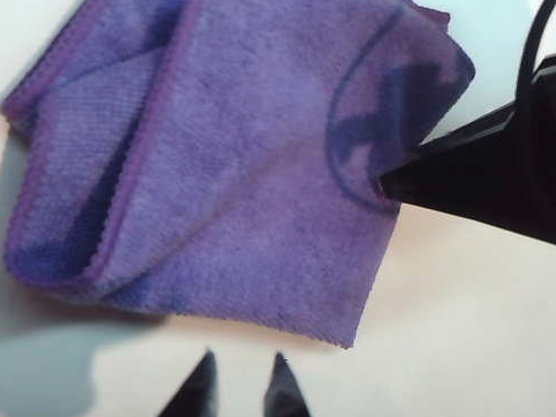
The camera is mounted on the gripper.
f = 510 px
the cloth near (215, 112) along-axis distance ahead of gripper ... 0.089m
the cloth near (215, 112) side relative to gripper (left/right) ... left
